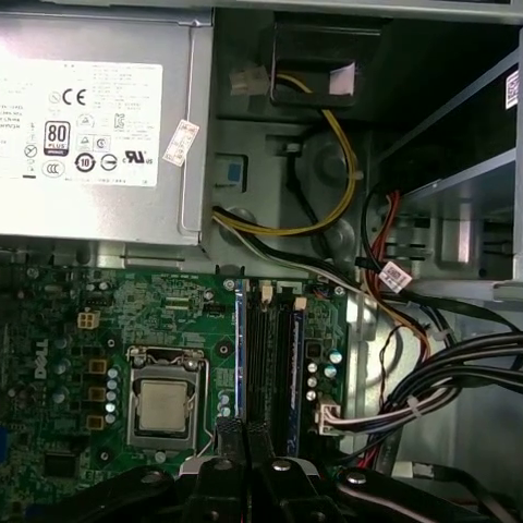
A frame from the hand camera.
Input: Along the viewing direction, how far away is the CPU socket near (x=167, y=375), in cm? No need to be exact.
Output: 28
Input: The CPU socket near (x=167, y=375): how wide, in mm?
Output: 44
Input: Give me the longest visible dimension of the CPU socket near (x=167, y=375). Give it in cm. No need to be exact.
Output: 7
